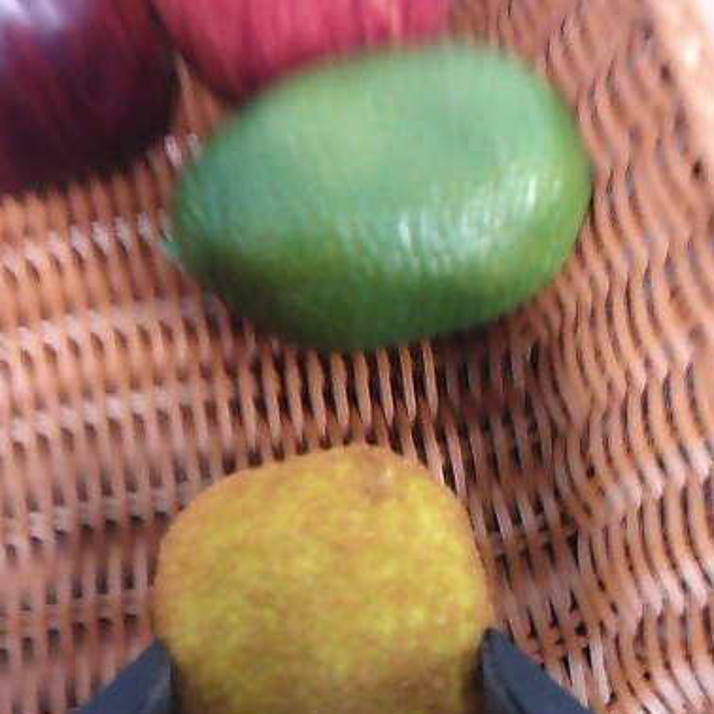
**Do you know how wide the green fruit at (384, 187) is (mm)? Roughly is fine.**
55 mm.

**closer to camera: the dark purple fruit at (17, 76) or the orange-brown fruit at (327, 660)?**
The orange-brown fruit.

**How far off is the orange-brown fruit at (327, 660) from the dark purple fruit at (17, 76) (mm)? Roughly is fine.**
125 mm.

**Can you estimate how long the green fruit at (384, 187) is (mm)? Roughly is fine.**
84 mm.

